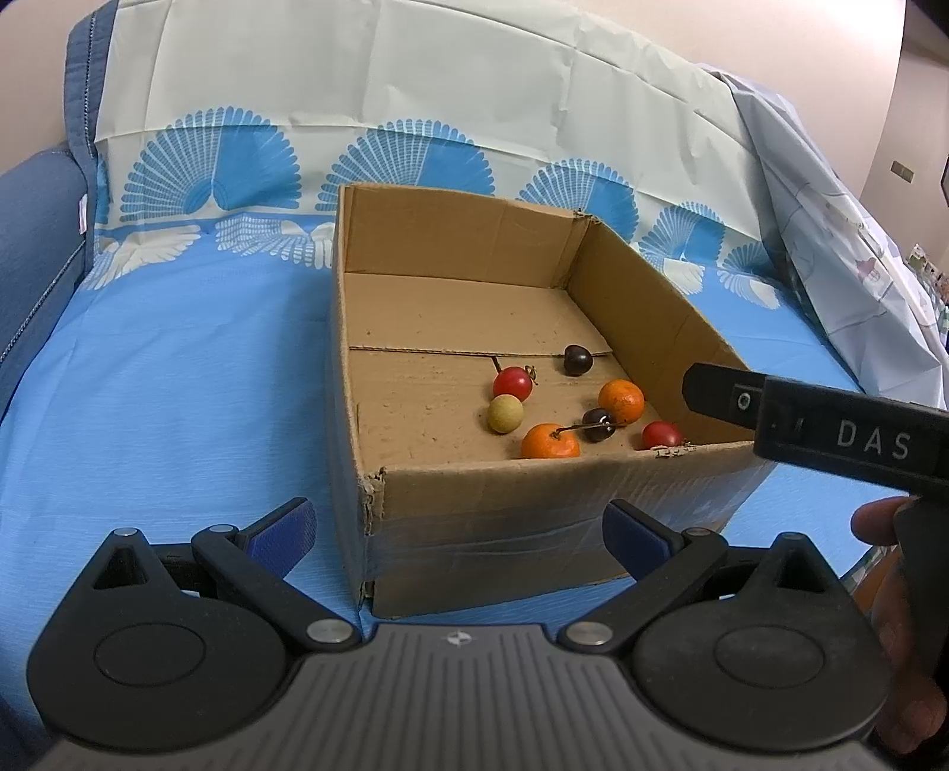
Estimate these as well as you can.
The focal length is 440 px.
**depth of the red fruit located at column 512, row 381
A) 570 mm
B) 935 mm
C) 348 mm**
C)

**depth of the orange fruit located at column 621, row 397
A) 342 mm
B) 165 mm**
A)

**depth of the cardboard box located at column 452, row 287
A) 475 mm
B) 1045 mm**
A)

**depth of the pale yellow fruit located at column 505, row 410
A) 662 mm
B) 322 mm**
B)

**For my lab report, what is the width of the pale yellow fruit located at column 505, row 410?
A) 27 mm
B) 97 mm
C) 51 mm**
A)

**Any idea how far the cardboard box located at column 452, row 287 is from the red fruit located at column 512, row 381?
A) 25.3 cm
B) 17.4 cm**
B)

